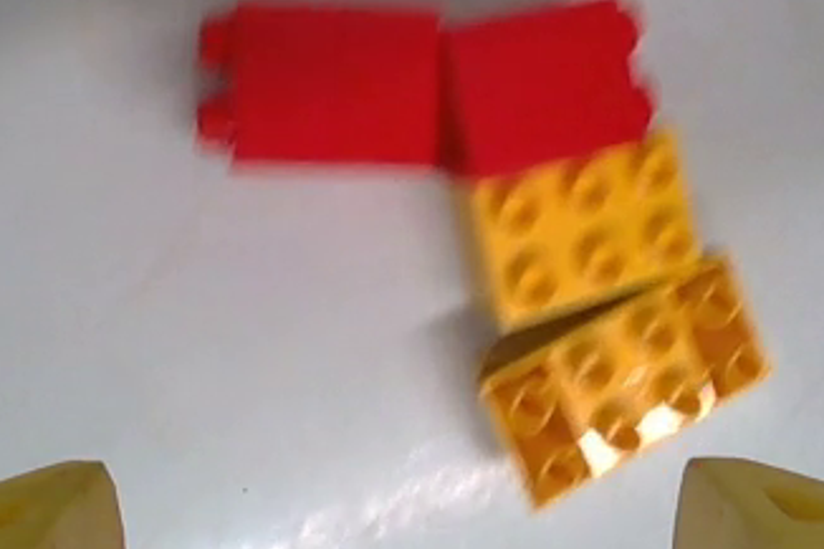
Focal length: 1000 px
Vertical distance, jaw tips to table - 12.4 centimetres.
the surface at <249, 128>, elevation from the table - 3.1 centimetres.
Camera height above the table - 21.2 centimetres.
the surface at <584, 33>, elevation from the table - 3.1 centimetres.
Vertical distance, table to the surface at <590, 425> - 1.9 centimetres.
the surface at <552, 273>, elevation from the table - 2.2 centimetres.
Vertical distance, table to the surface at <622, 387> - 2.0 centimetres.
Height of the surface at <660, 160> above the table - 2.0 centimetres.
